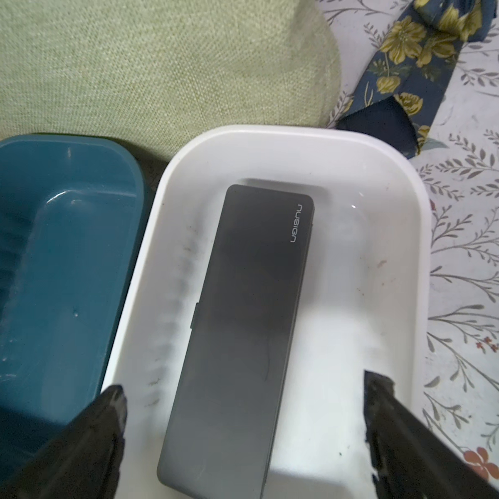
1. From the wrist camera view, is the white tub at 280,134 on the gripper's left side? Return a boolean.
false
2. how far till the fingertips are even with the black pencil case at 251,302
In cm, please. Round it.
roughly 10 centimetres
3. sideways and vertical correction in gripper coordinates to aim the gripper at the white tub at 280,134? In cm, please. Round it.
right: 2 centimetres, up: 7 centimetres
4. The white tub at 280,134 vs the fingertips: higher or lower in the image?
higher
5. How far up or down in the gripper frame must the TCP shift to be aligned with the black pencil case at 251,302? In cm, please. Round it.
down: 3 centimetres
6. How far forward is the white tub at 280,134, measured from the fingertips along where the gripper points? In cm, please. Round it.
roughly 13 centimetres
